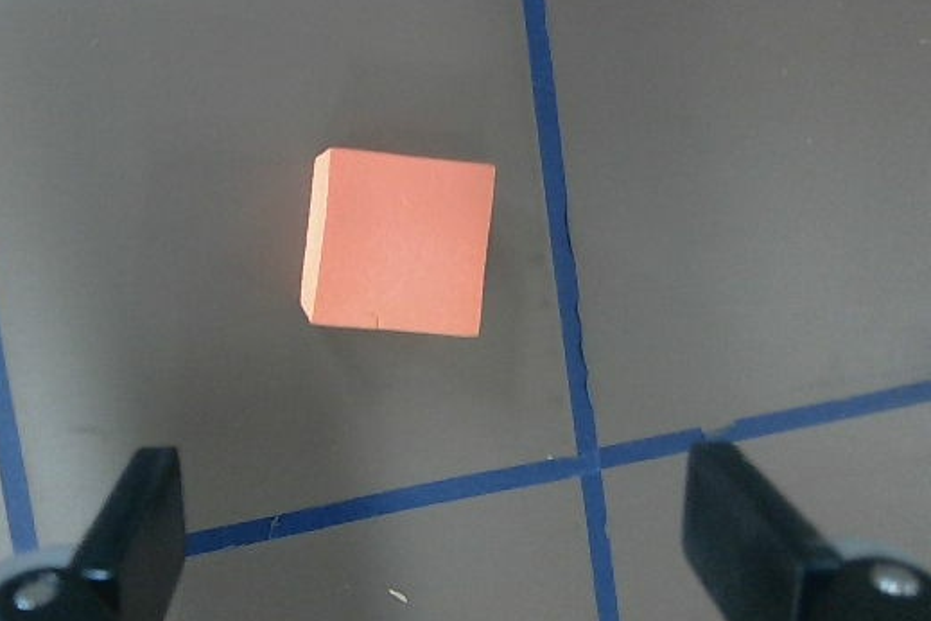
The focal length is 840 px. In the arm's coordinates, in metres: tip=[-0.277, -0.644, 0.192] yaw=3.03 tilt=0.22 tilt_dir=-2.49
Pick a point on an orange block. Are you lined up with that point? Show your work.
Orange block: pixel (399, 221)
Going straight down, the gripper lands at: (337, 329)
Gap right in the image ≈ 0.016 m
Gap up in the image ≈ 0.045 m
Image right, in the arm's axes = (cos(yaw), sin(yaw)) = (cos(3.03), sin(3.03)) = (-0.994, 0.111)
Image up, in the arm's axes = (-sin(yaw), cos(yaw)) = (-0.111, -0.994)
Move = gap right × image right + gap up × image up = 0.016 × (-0.994, 0.111) + 0.045 × (-0.111, -0.994) = (-0.021, -0.043) m
Goal = tip + move = (-0.277, -0.644) + (-0.021, -0.043) = (-0.298, -0.687) m
Length of the move = √((-0.021)² + (-0.043)²) = 0.048 m
Lined up (within 0.02 m)? 0.048 ≥ 0.02, so no
